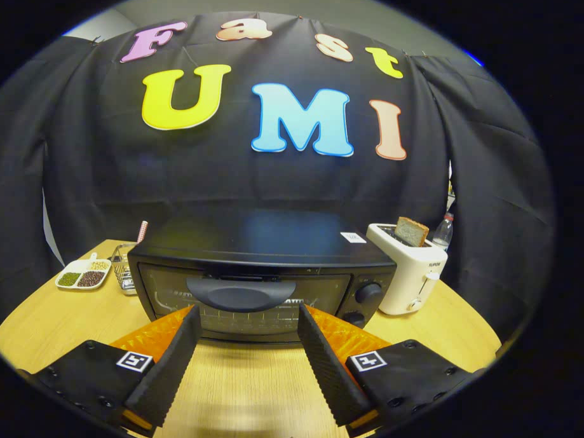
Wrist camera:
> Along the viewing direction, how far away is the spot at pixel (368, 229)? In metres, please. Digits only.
0.481
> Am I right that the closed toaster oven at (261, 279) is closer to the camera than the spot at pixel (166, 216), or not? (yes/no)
yes
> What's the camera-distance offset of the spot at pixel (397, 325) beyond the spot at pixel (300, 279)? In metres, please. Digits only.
0.114
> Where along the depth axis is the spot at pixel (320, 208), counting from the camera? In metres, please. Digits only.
0.781
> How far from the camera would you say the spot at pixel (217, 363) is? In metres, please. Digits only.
0.204
